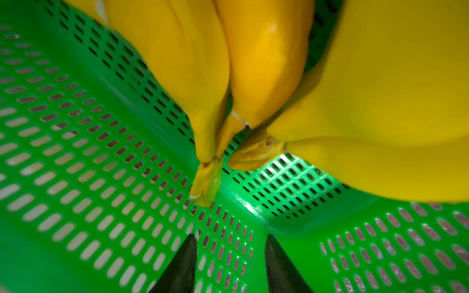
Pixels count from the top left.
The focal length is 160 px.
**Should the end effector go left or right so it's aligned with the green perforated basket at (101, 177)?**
left

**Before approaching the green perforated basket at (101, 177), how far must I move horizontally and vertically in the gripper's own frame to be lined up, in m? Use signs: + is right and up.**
-0.081, 0.026

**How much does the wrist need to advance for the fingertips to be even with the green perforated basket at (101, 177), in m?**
0.021

